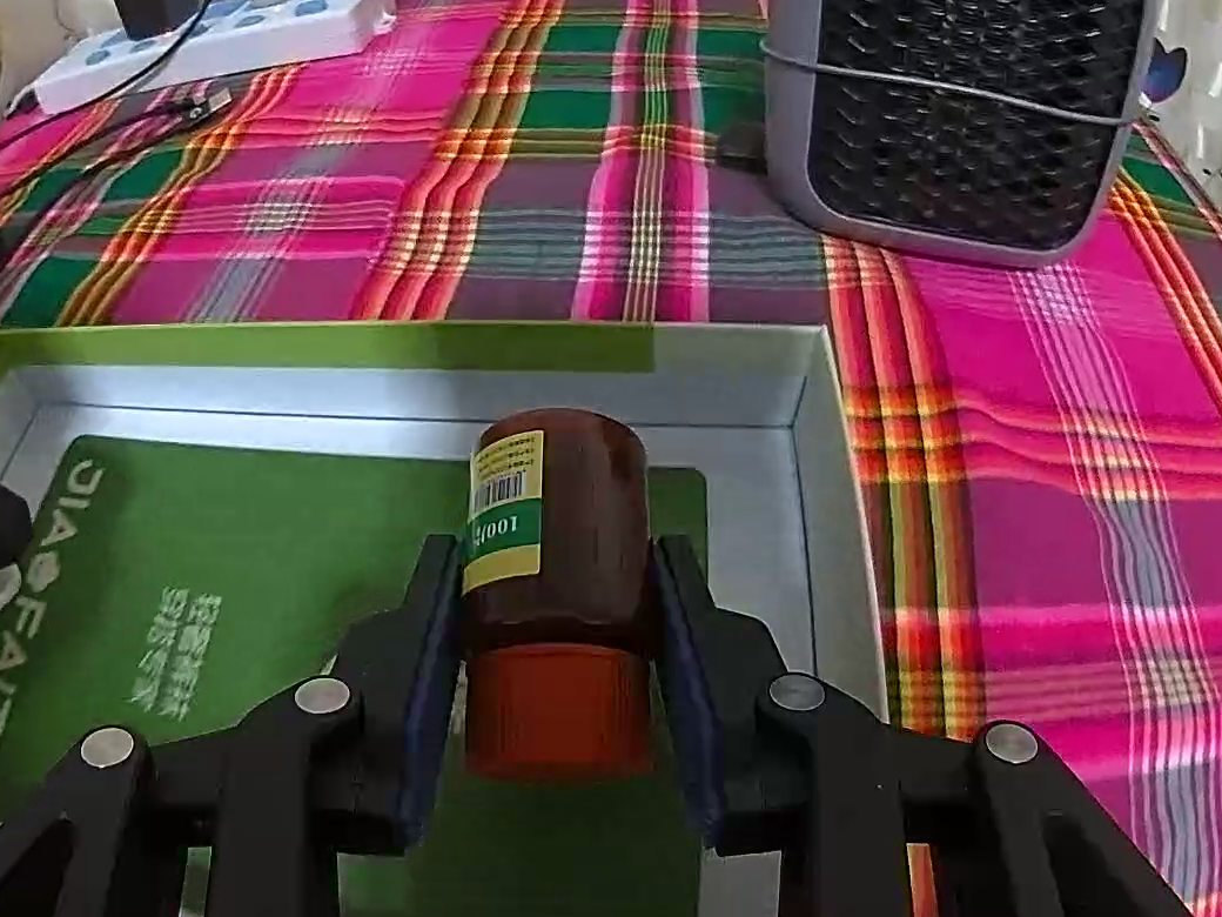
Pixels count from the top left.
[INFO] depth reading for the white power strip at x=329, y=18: 336 mm
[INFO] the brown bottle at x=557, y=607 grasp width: 26 mm
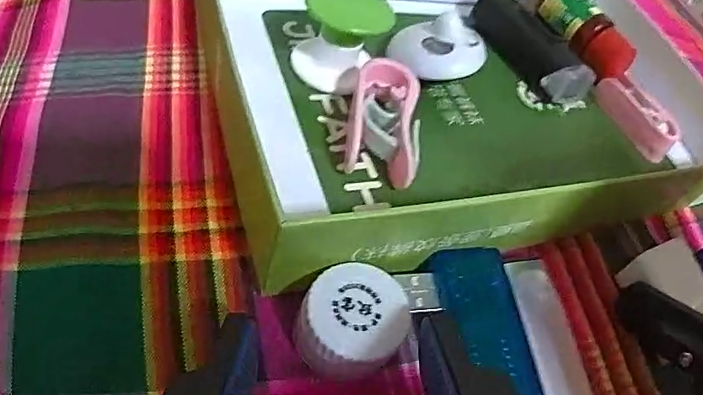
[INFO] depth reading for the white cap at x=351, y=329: 119 mm
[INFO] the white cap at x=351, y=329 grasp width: 25 mm
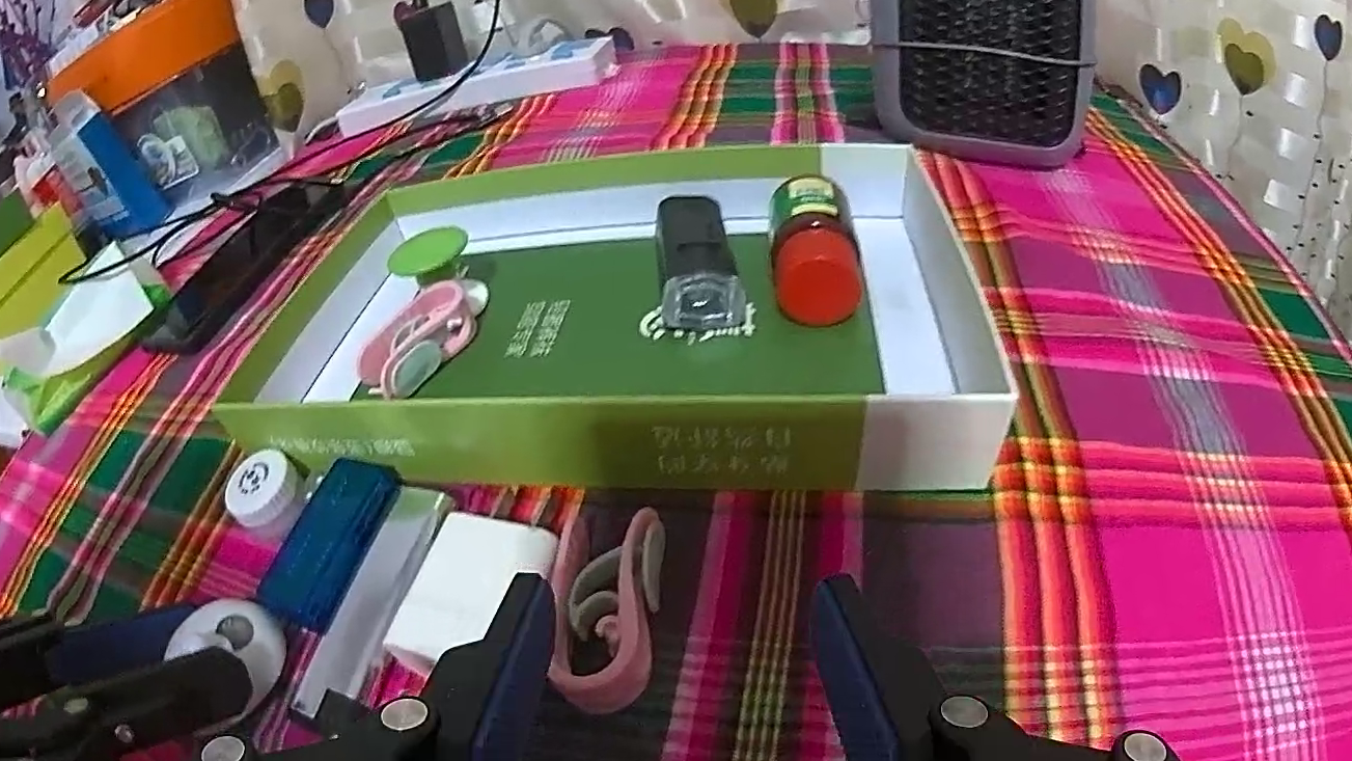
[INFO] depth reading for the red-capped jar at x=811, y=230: 196 mm
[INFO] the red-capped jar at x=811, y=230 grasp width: 28 mm
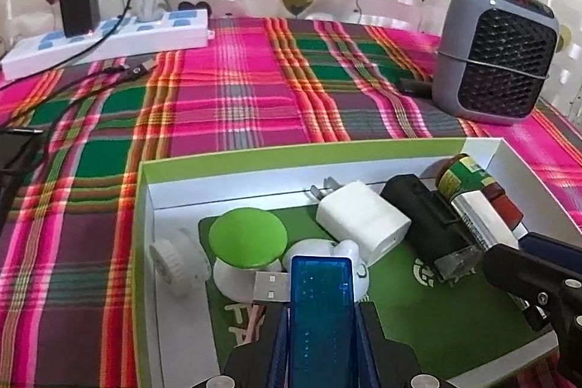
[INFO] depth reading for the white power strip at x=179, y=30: 331 mm
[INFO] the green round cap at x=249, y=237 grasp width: 33 mm
